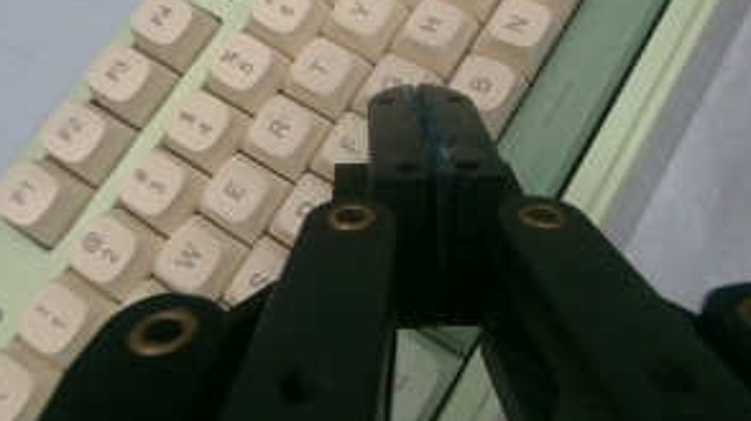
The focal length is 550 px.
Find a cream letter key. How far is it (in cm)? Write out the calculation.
Location: (356, 21)
Edge pixels: (336, 3), (393, 37)
Span in pixels = sqrt((393 - 336)^2 + (37 - 3)^2) = 66 px
Real span: about 1.8 cm
Distance = focal length * real span / span in pixels = 550 * 1.8 / 66 = 15.0 cm
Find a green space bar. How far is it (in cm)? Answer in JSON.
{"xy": [599, 42], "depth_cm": 13.4}
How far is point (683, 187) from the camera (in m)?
0.14
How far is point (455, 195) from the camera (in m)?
0.08
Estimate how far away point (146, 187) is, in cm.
13.5
